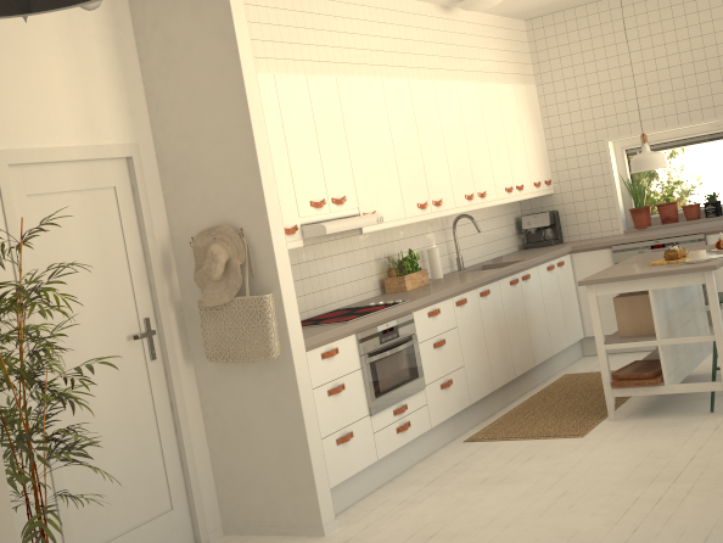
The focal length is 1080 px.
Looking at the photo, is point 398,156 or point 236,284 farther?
point 398,156

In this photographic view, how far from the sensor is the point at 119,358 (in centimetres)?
505

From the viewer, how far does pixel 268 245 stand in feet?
16.9

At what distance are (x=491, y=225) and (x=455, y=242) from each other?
942mm

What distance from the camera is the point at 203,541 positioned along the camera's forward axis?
17.6 feet

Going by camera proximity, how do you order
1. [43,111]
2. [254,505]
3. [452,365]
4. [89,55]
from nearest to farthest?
1. [43,111]
2. [89,55]
3. [254,505]
4. [452,365]

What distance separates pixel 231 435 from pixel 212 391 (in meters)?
0.24

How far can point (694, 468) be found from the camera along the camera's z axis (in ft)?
17.7

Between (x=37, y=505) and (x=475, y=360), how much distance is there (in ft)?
12.2

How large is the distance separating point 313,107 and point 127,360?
1939 millimetres

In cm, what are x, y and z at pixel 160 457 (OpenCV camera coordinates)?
(-98, 90, 522)

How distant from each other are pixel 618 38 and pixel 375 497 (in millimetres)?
5074

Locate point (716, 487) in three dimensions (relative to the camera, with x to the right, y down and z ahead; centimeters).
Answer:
(159, 97, 504)

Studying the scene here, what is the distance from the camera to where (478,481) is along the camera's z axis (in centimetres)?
577

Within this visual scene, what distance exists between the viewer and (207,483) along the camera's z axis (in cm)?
545

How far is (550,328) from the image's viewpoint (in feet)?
27.6

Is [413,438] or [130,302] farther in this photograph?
[413,438]

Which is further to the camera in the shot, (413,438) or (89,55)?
(413,438)

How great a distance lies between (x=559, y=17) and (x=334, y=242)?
3725 mm

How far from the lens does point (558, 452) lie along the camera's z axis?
613 centimetres

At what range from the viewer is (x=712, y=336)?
634 cm

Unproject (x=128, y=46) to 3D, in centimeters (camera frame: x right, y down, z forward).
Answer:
(-117, -113, 532)

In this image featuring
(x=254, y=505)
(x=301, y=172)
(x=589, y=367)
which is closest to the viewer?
(x=254, y=505)
